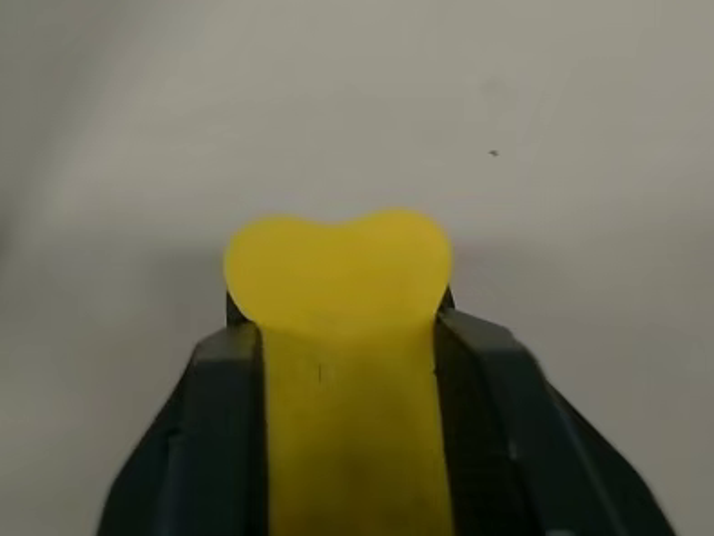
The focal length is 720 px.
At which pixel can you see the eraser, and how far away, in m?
[339, 270], 0.100 m

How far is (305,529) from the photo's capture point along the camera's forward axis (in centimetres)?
8.4

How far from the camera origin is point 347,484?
3.43 inches

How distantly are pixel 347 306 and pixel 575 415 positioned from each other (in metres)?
0.03

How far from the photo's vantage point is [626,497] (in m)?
0.07

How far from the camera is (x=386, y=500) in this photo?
3.44 inches

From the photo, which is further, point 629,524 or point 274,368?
point 274,368

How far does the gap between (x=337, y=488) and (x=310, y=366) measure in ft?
0.05

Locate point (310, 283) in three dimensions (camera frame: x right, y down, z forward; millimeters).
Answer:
(-6, 2, 98)

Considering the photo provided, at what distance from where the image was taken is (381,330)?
3.77 inches

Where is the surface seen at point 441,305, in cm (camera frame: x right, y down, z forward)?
(1.1, 0.5, 10.1)

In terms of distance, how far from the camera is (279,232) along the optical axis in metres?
0.10

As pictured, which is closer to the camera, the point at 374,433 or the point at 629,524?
the point at 629,524

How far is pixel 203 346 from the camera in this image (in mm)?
86

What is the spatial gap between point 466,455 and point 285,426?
0.073 feet

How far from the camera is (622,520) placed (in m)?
0.07
